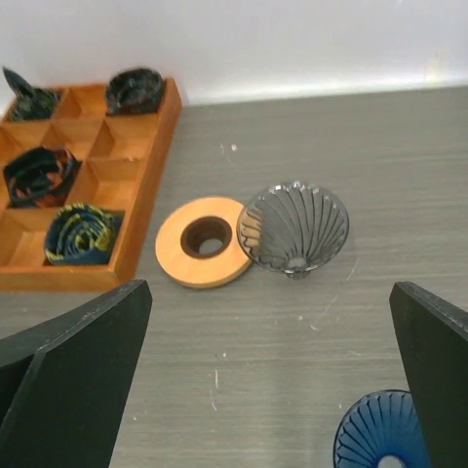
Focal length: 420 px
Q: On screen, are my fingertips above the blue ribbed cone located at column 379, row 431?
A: yes
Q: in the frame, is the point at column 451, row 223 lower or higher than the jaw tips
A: higher
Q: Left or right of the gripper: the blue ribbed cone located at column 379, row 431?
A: right
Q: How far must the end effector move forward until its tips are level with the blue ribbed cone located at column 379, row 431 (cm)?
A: 1.4
